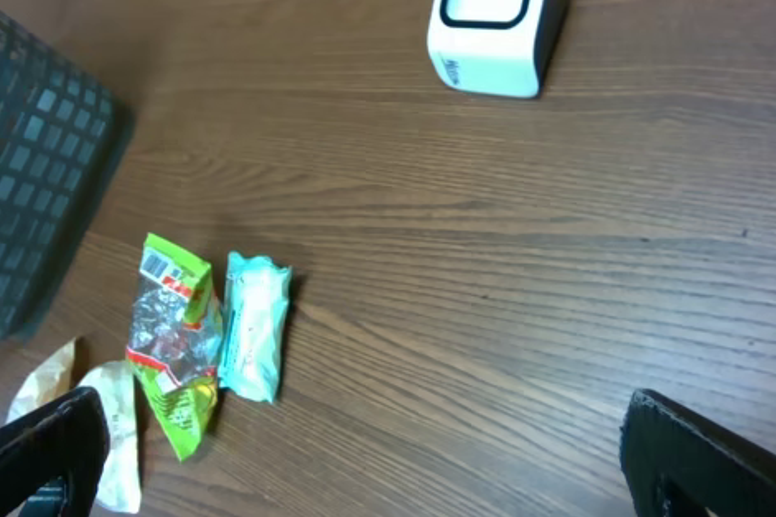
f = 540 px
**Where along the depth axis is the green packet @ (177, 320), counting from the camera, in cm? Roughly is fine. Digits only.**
47

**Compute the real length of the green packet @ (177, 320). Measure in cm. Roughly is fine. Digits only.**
17

